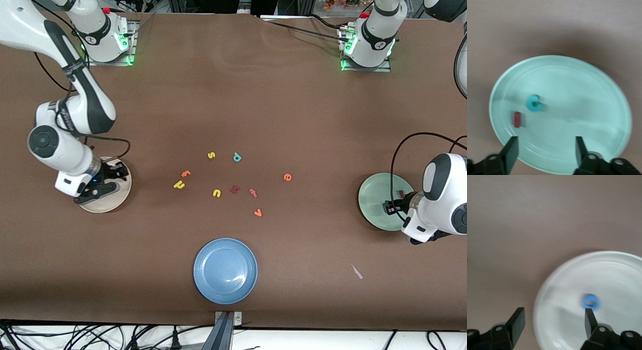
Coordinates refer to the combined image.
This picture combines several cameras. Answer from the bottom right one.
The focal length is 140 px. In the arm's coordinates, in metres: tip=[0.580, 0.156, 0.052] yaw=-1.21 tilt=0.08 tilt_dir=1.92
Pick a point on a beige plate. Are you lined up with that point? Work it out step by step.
Beige plate: pixel (637, 273)
Where the gripper would land: (560, 298)
Error right in the picture ~ 0.110 m
Error up in the picture ~ 0.040 m
Picture right, in the arm's axes = (cos(yaw), sin(yaw)) = (cos(-1.21), sin(-1.21)) = (0.353, -0.936)
Picture up, in the arm's axes = (-sin(yaw), cos(yaw)) = (0.936, 0.353)
Move = error right * picture right + error up * picture up = 0.110 * (0.353, -0.936) + 0.040 * (0.936, 0.353) = (0.076, -0.089) m
New position = tip + move = (0.580, 0.156) + (0.076, -0.089) = (0.656, 0.067) m
Distance to move = sqrt(0.076**2 + (-0.089)**2) = 0.117 m
Lined up (within 0.02 m)? 0.117 >= 0.02, so no
